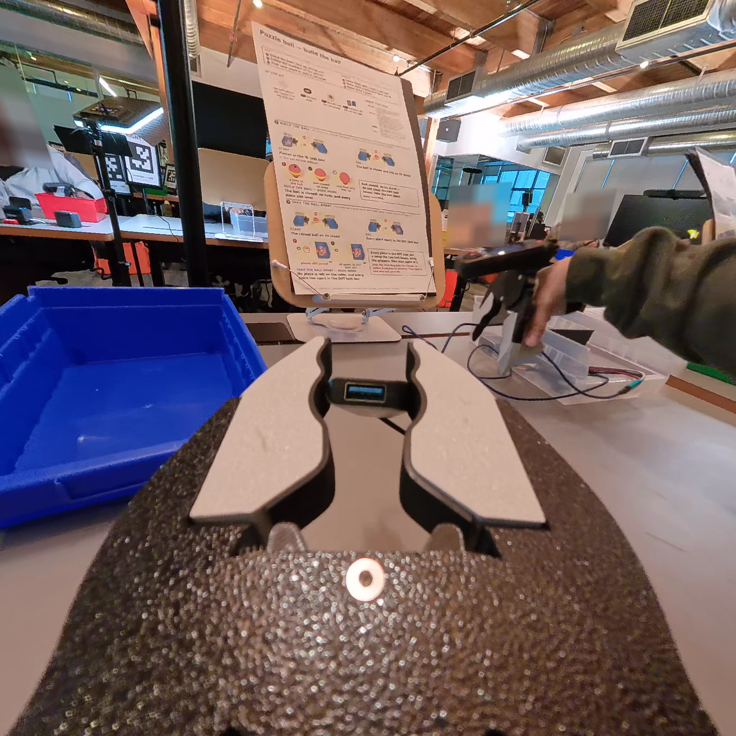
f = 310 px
1. Who's farther from the camera here, the spot at column 144, row 135 or the spot at column 616, row 277?
the spot at column 144, row 135
2. How far is the spot at column 360, row 179 from where the picture was taken, in centimetres?
about 54.1 cm
3. Guess how far the spot at column 553, row 349 is from the lens. Measure in centimetres.
about 50.2 cm
4. Tell me which of the spot at column 691, row 252 and the spot at column 498, row 58 sits nearer to the lens.
the spot at column 691, row 252
5. camera to the spot at column 487, row 511 distance pls
Measure in centimetres.
about 6.3 cm
